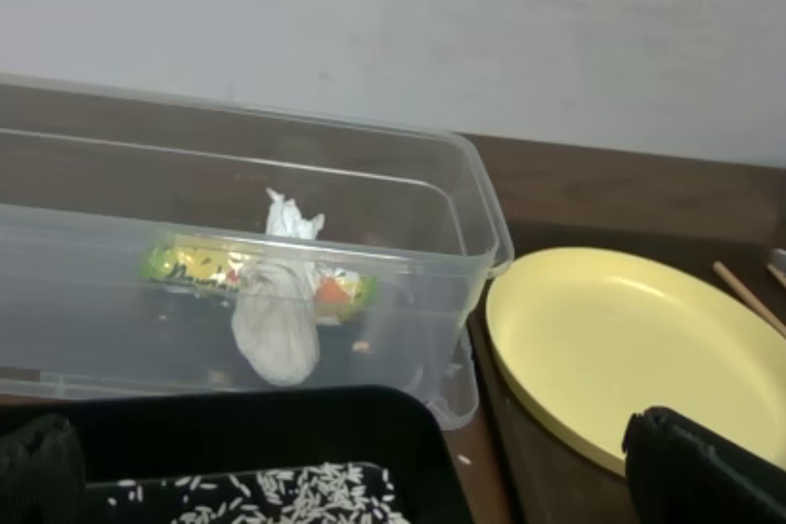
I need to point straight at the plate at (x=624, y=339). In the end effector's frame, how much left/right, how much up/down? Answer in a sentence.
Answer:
It's 16.7 cm to the right and 15.6 cm down in the gripper's frame.
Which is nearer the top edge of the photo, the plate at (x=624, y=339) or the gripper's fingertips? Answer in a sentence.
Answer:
The plate at (x=624, y=339) is closer to the top edge than the gripper's fingertips.
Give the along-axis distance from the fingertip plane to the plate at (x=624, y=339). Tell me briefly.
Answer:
Approx. 23.7 cm.
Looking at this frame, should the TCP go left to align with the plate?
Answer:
No.
